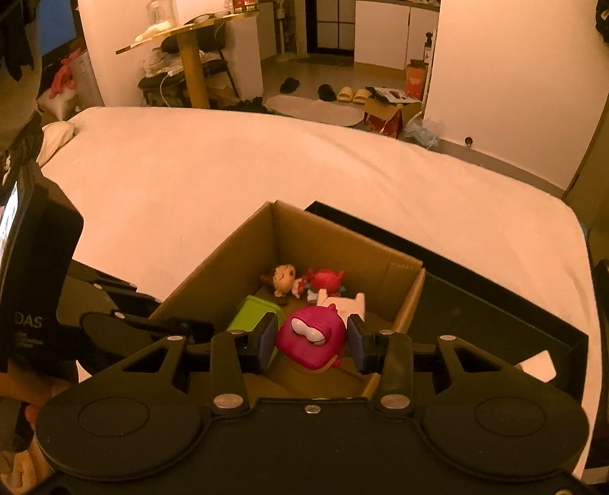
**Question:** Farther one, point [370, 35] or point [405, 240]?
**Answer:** point [370, 35]

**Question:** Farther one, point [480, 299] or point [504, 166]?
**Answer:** point [504, 166]

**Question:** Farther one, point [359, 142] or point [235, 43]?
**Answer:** point [235, 43]

